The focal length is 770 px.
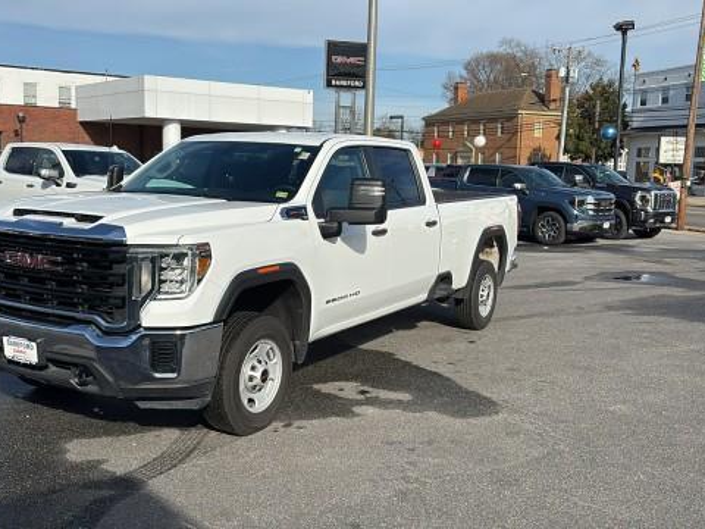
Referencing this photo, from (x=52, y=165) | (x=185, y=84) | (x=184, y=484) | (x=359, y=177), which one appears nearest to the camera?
(x=184, y=484)

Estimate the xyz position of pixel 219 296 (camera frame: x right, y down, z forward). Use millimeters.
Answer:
(-757, 180, 4354)

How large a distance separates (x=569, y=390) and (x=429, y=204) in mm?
2004

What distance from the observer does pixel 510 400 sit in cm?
588

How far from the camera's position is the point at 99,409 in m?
5.29

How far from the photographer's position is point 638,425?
5409 mm

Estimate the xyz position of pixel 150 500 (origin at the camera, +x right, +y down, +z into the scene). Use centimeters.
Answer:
(-104, 122, 394)

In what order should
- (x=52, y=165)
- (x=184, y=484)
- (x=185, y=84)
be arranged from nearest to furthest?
(x=184, y=484) → (x=52, y=165) → (x=185, y=84)

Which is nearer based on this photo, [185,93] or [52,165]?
[52,165]

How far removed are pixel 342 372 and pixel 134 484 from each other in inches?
103

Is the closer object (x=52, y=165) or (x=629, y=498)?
(x=629, y=498)

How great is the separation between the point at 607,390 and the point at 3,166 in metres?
11.6

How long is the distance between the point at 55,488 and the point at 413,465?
2.00m

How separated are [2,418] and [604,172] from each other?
64.1ft

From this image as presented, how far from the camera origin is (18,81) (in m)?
49.4

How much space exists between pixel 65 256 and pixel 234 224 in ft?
3.24

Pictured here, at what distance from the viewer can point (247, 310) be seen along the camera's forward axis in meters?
4.87

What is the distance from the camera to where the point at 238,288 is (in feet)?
14.7

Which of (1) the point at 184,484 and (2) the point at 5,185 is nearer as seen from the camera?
(1) the point at 184,484

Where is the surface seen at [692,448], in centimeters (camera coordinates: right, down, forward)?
(215, 117, 500)

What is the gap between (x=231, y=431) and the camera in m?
4.80

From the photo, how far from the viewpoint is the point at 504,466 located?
15.0 feet

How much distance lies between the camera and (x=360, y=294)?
5889 millimetres
